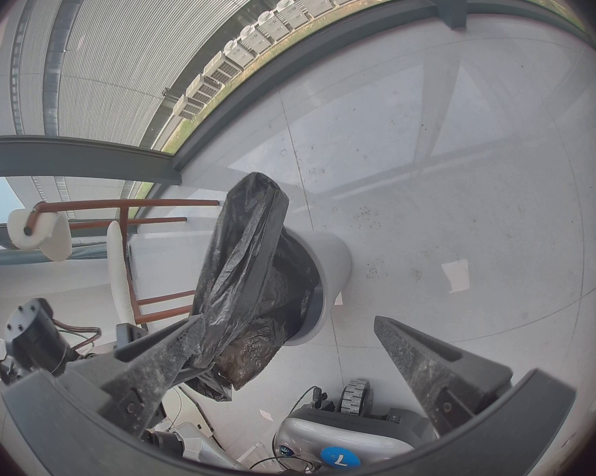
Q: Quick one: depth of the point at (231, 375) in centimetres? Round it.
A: 25
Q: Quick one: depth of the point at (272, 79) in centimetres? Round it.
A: 50
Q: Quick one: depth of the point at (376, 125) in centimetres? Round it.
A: 39
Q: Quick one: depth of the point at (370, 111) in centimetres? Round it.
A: 40
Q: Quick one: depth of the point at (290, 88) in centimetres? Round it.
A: 51
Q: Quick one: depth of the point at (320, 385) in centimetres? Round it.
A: 55
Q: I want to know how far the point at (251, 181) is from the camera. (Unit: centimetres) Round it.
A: 15
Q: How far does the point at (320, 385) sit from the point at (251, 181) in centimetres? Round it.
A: 73
